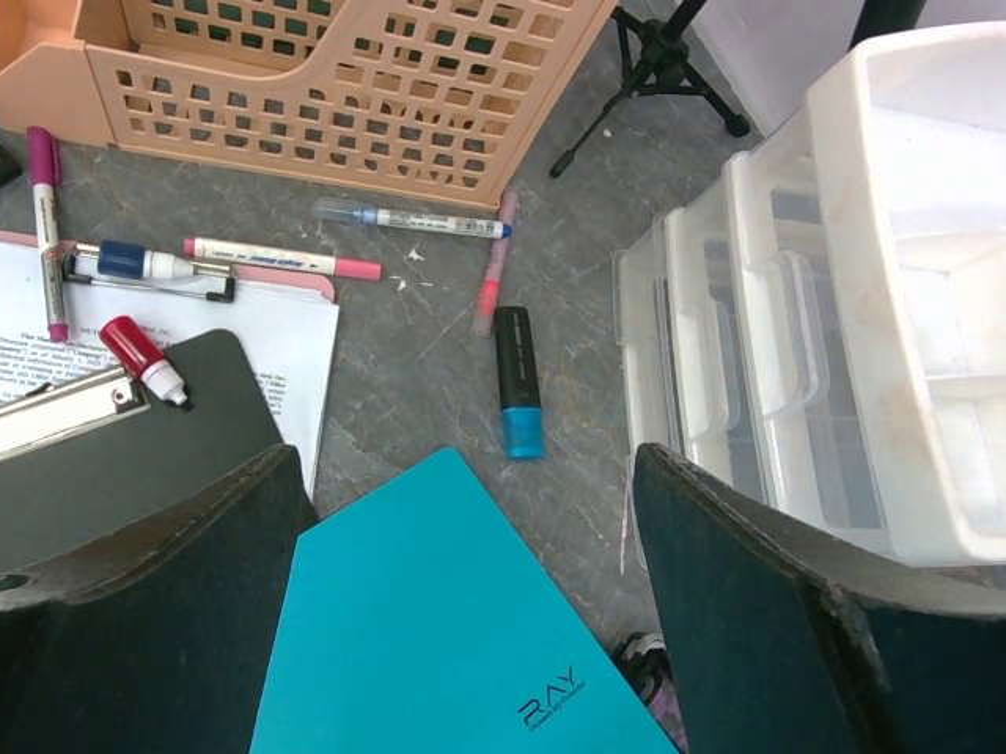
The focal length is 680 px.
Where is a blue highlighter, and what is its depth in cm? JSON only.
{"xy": [517, 369], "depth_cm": 45.1}
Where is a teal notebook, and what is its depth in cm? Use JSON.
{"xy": [437, 658], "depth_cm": 37.0}
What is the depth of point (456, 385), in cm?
45.3
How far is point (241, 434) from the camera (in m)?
0.40
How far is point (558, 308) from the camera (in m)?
0.49
